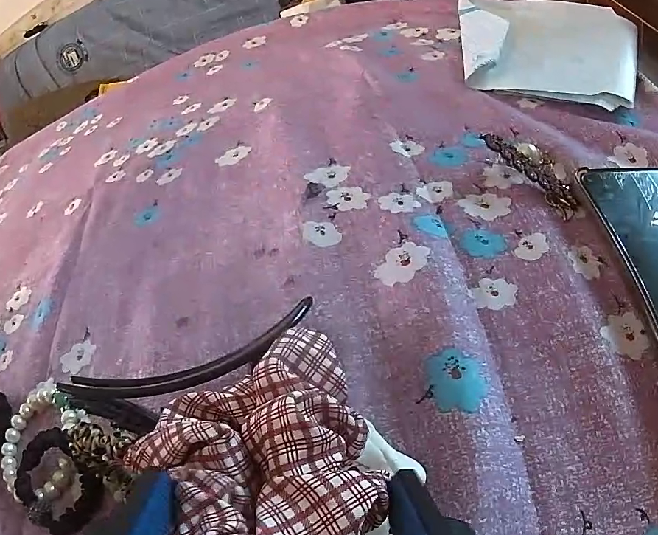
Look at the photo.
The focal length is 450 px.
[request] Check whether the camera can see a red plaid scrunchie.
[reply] yep
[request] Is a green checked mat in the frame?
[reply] nope
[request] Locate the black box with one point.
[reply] I don't see a black box.
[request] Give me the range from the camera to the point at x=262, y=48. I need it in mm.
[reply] 466 mm
